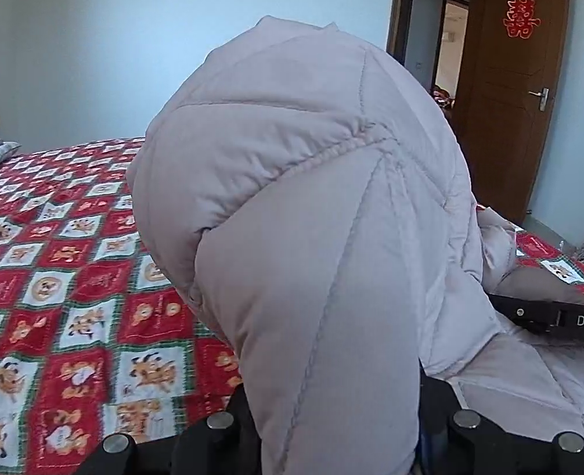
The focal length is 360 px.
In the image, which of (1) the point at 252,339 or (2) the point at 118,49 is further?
(2) the point at 118,49

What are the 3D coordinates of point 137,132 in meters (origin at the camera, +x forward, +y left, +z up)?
(2.010, 0.965, 0.648)

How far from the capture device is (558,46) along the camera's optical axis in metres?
1.51

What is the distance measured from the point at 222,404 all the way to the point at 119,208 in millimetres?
519

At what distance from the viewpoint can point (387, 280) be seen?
0.249ft

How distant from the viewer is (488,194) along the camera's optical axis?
93.65 inches

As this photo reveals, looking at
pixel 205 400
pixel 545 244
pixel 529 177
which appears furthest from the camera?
pixel 529 177

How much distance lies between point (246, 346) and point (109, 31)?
2.32 metres

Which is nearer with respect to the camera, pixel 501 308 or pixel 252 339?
pixel 252 339

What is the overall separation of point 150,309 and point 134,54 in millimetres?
1983

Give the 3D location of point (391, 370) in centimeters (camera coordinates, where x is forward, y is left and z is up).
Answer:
(6.9, -2.0, -2.8)

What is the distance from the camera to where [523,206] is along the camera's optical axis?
204.0cm

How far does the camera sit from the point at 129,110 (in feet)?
6.34

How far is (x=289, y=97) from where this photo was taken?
0.09 metres

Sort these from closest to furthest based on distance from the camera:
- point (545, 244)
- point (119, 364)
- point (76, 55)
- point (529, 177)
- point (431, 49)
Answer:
point (119, 364) → point (545, 244) → point (76, 55) → point (529, 177) → point (431, 49)

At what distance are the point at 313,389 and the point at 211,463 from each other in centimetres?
2.7

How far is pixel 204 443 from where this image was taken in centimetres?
6.6

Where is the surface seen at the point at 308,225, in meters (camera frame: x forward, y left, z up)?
(0.080, -0.004, 0.003)

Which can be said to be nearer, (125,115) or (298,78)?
(298,78)

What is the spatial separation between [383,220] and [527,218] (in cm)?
256.2

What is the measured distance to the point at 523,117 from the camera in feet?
6.32

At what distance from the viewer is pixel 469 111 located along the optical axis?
246.8 cm
